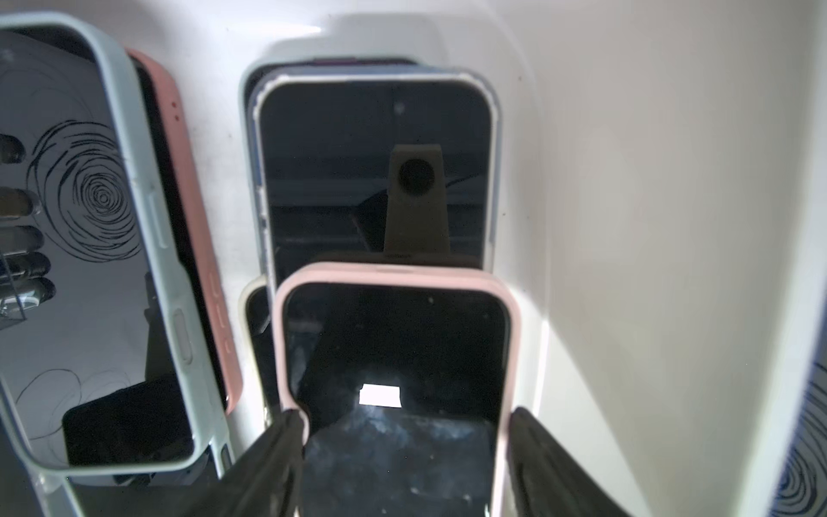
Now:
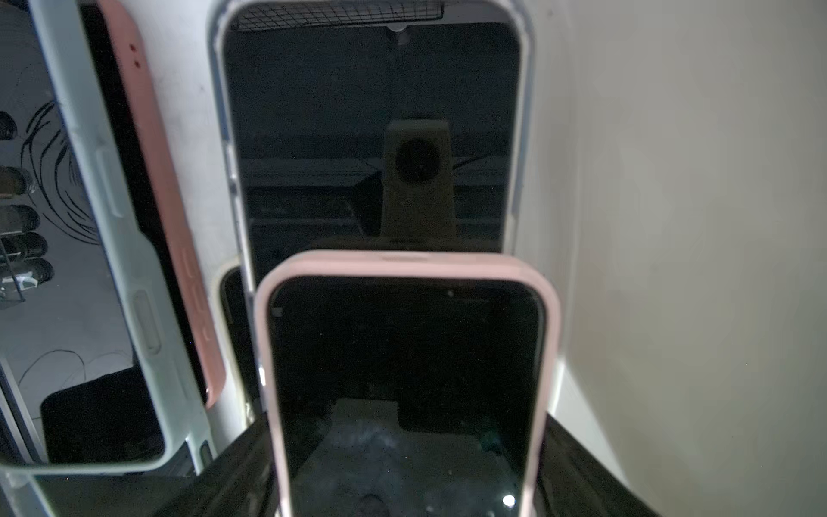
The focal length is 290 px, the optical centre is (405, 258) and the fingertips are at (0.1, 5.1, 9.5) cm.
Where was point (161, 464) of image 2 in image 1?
[189, 464]
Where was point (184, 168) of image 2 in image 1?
[212, 202]
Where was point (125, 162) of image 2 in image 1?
[168, 202]
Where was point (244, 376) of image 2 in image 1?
[263, 383]
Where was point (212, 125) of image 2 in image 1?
[240, 167]
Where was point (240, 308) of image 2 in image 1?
[265, 323]
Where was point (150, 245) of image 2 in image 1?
[185, 270]
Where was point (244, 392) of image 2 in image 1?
[263, 398]
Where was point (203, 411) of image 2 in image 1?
[224, 417]
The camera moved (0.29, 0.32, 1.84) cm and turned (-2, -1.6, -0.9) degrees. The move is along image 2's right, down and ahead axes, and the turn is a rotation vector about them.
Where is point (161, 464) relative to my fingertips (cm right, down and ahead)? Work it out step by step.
Same point in image 1: (189, 464)
Lens distortion: small
Without the rotation = (189, 464) rotated by (2, 1.6, 0.9) degrees = (203, 442)
Disparity in x = 203 - 161 = 42 px
Pixels from centre = 203 - 405 = -202 px
Depth = (focal length * move right - pixels from centre * move ahead) / disparity = (290 * 0.29 - (-202) * 1.84) / 42 = (84.1 - (-371.68)) / 42 = 455.78 / 42 = 10.9 cm
Right of the camera: about -9.2 cm
Down from the camera: about 7.3 cm
From the fingertips = (right, down, depth) - fingertips = (-9.2, 7.3, 10.9) - (0.1, 5.1, 9.5) = (-9.3, 2.2, 1.4) cm
Between the fingers? no
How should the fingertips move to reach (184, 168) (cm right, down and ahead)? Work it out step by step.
Same point in image 1: (212, 202)
Lens distortion: small
Without the rotation = (212, 202) rotated by (2, 1.6, 0.9) degrees = (223, 190)
Disparity in x = 223 - 184 = 39 px
Pixels from centre = 223 - 405 = -182 px
Depth = (focal length * move right - pixels from centre * move ahead) / disparity = (290 * 0.29 - (-182) * 1.84) / 39 = (84.1 - (-334.88)) / 39 = 418.98 / 39 = 10.7 cm
Right of the camera: about -8.2 cm
Down from the camera: about -3.1 cm
From the fingertips = (right, down, depth) - fingertips = (-8.2, -3.1, 10.7) - (0.1, 5.1, 9.5) = (-8.3, -8.2, 1.2) cm
Between the fingers? no
